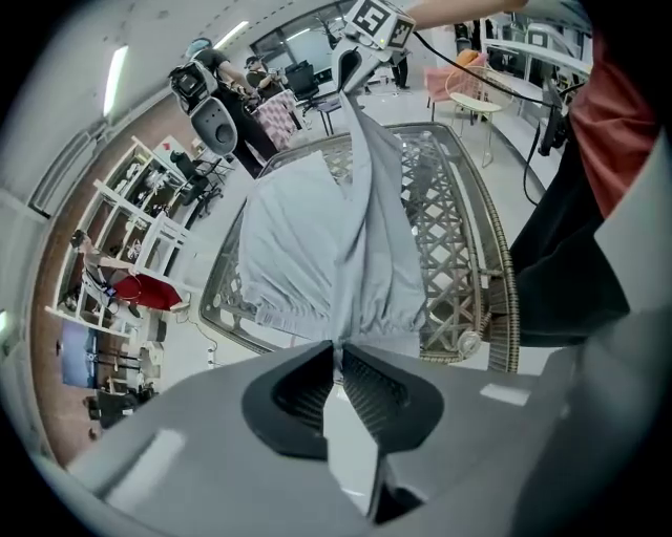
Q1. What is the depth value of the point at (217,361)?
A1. ~40.6 inches

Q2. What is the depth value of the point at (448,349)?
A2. ~7.0 inches

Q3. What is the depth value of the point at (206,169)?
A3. ~97.0 inches

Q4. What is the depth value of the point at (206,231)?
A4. ~81.6 inches

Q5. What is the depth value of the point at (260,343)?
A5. ~10.1 inches

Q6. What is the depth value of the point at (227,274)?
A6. ~14.1 inches

